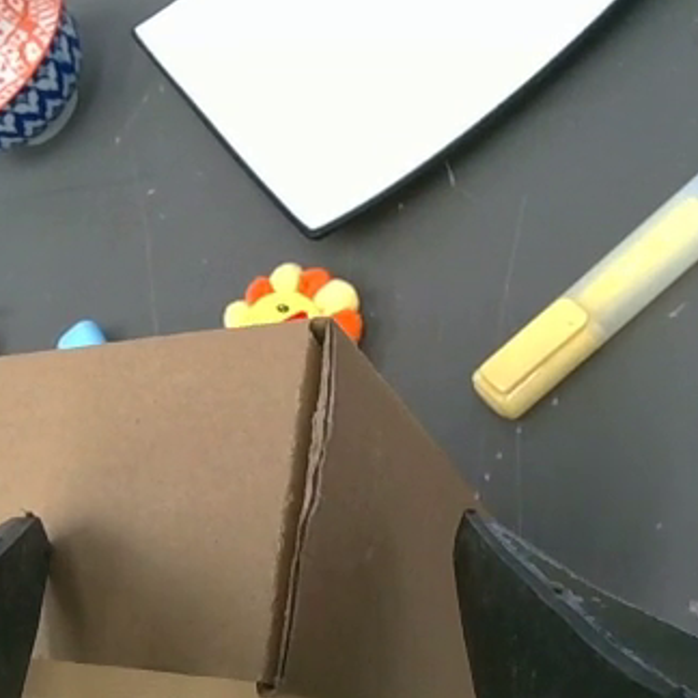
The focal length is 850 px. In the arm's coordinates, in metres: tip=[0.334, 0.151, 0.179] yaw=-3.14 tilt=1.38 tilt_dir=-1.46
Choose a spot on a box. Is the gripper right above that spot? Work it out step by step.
Box: pixel (242, 498)
Spot straight below the gripper: (252, 535)
Error right in the picture ≈ 0.006 m
Error up in the picture ≈ 0.000 m
Picture right, in the arm's axes = (cos(yaw), sin(yaw)) = (cos(-3.14), sin(-3.14)) = (-1.000, -0.002)
Picture up, in the arm's axes = (-sin(yaw), cos(yaw)) = (0.002, -1.000)
Move = error right × picture right + error up × picture up = 0.006 × (-1.000, -0.002) + 0.000 × (0.002, -1.000) = (-0.006, 0.000) m
Target = tip + move = (0.334, 0.151) + (-0.006, 0.000) = (0.328, 0.151) m
Length of the move = √((-0.006)² + 0.000²) = 0.006 m
Lined up (within 0.02 m)? 0.006 < 0.02, so yes
